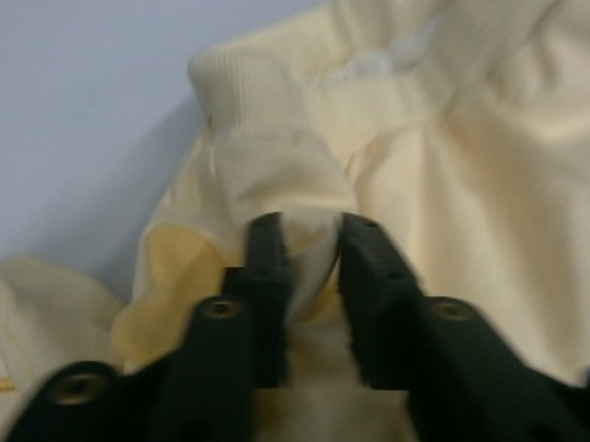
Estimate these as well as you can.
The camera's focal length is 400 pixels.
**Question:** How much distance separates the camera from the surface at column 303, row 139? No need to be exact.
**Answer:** about 0.13 metres

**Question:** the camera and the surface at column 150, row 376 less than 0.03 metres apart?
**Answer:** no

